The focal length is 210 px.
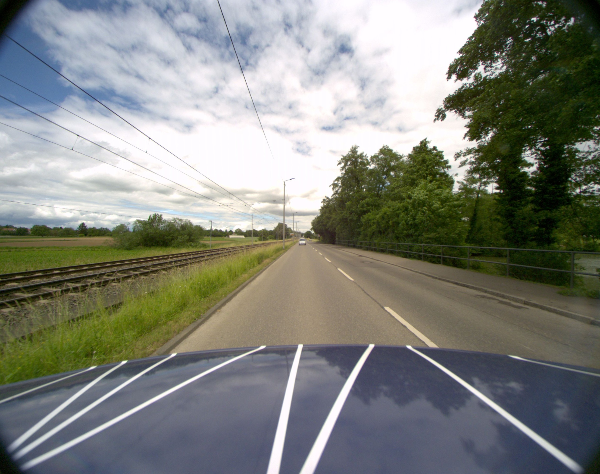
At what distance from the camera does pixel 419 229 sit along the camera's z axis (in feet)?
52.6

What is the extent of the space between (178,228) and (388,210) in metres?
59.7

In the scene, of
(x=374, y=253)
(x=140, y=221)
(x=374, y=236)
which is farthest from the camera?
(x=140, y=221)

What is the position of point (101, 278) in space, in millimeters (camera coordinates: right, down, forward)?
(-8212, 1605, 8674)

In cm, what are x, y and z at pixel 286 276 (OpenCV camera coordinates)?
(-67, 166, 944)

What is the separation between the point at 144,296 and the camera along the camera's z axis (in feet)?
15.7

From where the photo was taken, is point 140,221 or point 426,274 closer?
point 426,274

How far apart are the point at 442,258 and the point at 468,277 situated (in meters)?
3.33

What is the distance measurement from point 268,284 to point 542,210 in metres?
16.0

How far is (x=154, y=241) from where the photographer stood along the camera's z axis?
190 feet

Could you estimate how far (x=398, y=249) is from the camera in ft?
58.5

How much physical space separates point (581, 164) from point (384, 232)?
44.9 ft

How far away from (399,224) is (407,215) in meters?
1.02

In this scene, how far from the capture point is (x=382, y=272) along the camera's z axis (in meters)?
10.6

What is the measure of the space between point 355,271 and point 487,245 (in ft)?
158

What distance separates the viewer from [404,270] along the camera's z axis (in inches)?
442

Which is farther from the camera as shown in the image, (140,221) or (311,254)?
(140,221)

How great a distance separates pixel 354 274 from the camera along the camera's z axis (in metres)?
9.47

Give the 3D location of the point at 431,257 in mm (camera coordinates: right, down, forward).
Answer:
(8809, 1234, 14237)

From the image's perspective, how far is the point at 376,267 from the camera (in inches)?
478

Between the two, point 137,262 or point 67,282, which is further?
point 137,262

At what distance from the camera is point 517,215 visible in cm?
1181

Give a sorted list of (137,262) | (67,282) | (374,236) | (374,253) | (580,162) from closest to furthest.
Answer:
(67,282) < (580,162) < (137,262) < (374,253) < (374,236)
